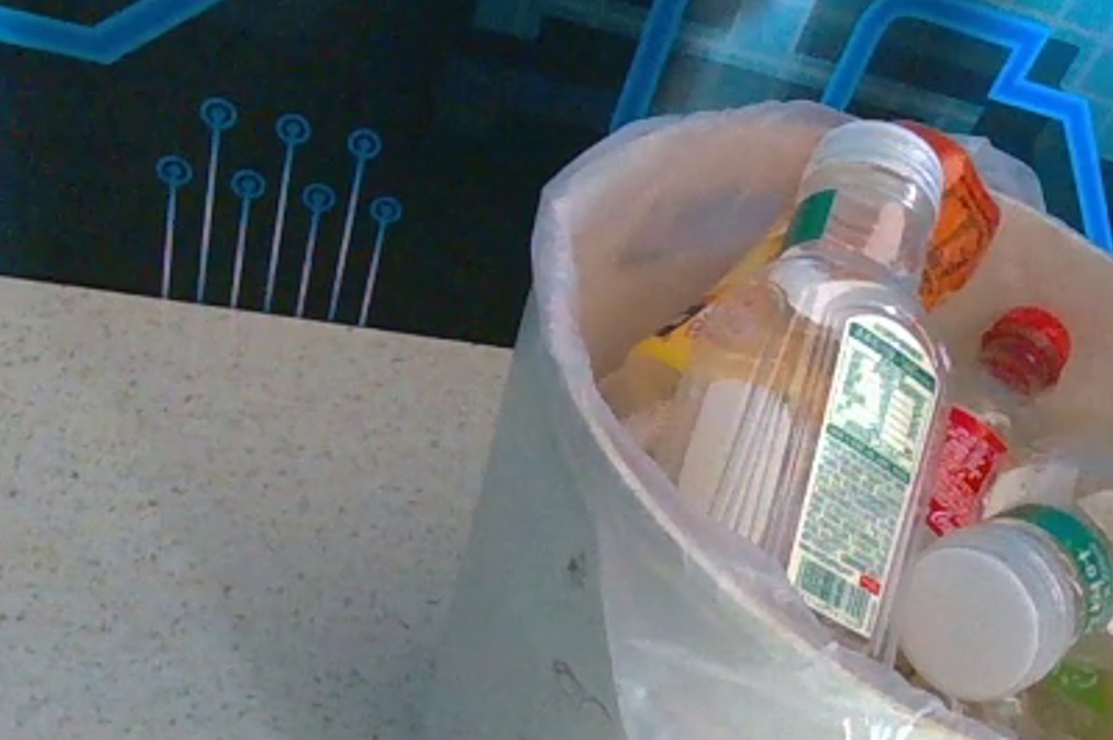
Where should a text box go to avoid covering the red cap @ x=1028, y=346, right or left?
(A) right
(B) left
(B)
Which sits closer to the frame's left border: the green-label bottle @ x=855, y=421 or the red cap @ x=1028, y=346?
(A) the green-label bottle
(B) the red cap
(A)
With fake shallow focus locked on the nearest part of the scene, which of the white-capped bottle @ x=1003, y=605 or the red cap @ x=1028, y=346 would look softer?
(A) the red cap
(B) the white-capped bottle
(A)
Would cropping away the left half of this picture keep the white-capped bottle @ x=1003, y=605 in view?
(A) yes
(B) no
(A)
If rows were numbered upward starting from the bottom edge, which of the red cap @ x=1028, y=346 or the white-capped bottle @ x=1003, y=605 would be in a lower-numbered row?
(A) the white-capped bottle
(B) the red cap
(A)
To make 'the red cap @ x=1028, y=346 is ___ the camera than the green-label bottle @ x=855, y=421' false, which would you put in the blank, closer to or farther from?
(A) farther from
(B) closer to
(B)
